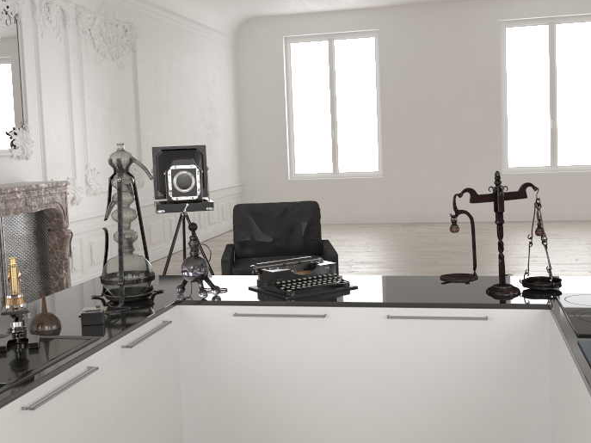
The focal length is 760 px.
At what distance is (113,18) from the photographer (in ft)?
29.3

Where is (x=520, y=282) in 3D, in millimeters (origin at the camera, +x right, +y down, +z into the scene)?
(912, 247, 3116)

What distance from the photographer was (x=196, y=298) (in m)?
3.15

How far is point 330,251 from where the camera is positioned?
639cm

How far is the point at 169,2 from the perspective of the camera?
1066cm

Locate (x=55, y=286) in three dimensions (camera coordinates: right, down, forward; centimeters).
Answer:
(-224, 60, 708)

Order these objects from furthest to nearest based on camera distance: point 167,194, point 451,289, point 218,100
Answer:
point 218,100 → point 167,194 → point 451,289

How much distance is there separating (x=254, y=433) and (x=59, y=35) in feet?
19.5

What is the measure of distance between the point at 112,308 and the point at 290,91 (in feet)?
37.1

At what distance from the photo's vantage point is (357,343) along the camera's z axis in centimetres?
298

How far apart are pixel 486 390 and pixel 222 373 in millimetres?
1042

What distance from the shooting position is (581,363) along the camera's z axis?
6.85 ft

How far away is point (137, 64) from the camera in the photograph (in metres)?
9.65

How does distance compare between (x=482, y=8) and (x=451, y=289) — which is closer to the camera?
(x=451, y=289)

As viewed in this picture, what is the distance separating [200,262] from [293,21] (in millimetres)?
11204

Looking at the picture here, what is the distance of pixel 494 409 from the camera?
2897 millimetres

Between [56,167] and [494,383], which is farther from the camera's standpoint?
[56,167]

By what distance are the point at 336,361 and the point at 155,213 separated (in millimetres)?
7484

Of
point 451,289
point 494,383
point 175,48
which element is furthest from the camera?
point 175,48

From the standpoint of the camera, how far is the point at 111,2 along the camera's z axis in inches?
354

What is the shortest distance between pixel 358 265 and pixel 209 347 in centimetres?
620

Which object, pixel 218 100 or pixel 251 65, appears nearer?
pixel 218 100

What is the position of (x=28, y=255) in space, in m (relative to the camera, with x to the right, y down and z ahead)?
(-2.49, 0.32, 7.07)
